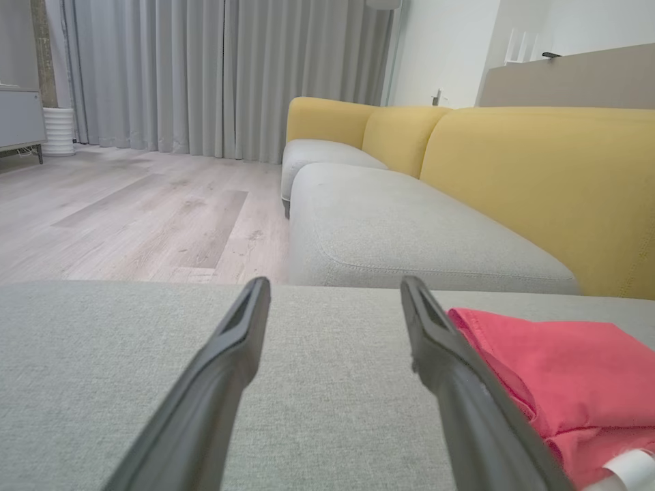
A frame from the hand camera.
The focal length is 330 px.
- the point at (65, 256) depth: 45.1 inches
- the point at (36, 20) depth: 91.5 inches
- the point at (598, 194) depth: 27.0 inches
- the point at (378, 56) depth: 132.5 inches
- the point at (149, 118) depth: 128.7 inches
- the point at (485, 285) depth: 23.4 inches
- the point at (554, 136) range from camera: 33.1 inches
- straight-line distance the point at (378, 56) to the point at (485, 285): 133.9 inches
